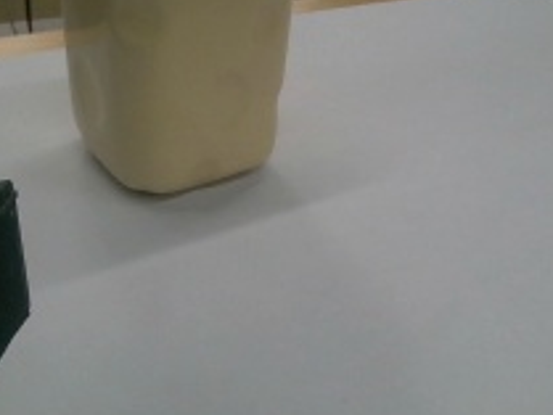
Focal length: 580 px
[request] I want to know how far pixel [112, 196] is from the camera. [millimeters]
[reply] 262 mm
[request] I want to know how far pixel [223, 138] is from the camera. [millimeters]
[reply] 258 mm
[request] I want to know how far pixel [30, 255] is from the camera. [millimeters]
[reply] 225 mm
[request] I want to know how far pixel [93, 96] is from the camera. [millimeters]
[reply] 246 mm
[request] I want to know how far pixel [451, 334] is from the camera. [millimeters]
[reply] 213 mm
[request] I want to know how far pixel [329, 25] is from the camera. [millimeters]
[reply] 510 mm
